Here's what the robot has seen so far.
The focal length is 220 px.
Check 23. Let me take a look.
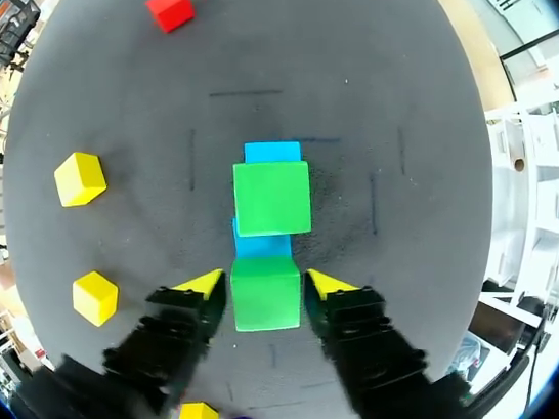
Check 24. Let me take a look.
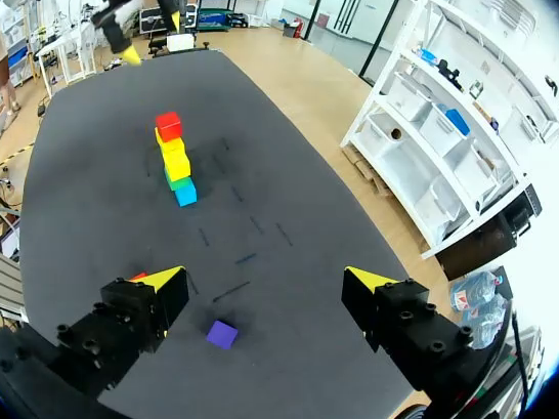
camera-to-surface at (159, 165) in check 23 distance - 0.132 m
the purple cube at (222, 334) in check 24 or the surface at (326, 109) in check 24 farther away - the surface at (326, 109) in check 24
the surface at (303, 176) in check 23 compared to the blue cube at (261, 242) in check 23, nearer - the surface at (303, 176) in check 23
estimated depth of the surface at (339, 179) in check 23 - 0.147 m
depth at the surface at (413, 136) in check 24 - 1.107 m
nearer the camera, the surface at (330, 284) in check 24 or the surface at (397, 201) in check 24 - the surface at (330, 284) in check 24
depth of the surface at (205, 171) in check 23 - 0.136 m
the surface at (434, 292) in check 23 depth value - 0.168 m
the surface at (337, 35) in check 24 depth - 2.702 m
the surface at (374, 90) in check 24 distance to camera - 1.207 m
